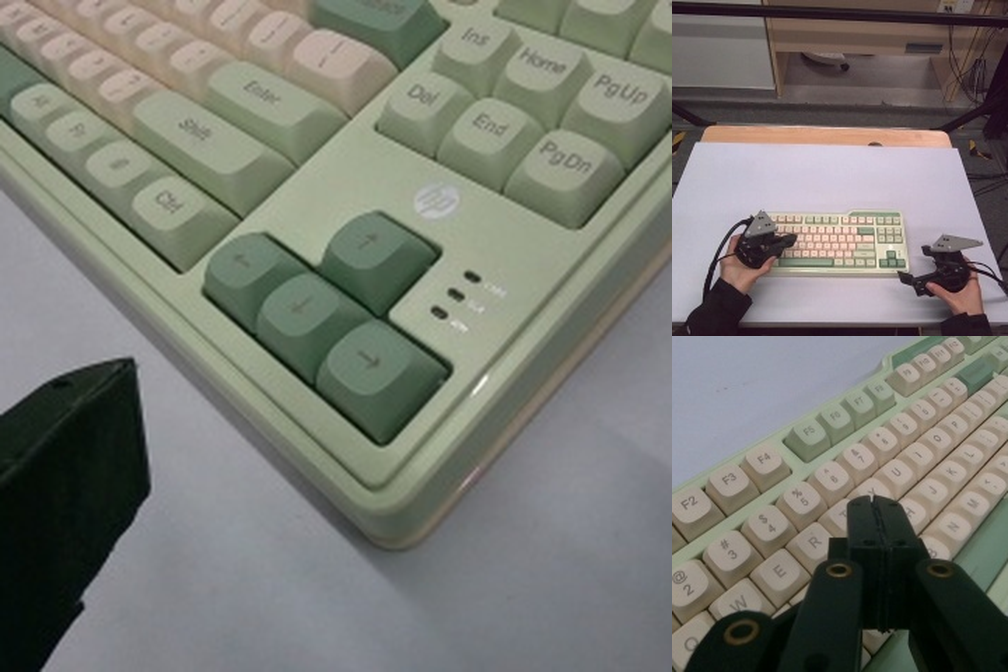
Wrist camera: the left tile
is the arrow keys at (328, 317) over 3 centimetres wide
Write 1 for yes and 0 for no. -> 0
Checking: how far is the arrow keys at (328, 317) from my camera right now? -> About 4.5 inches.
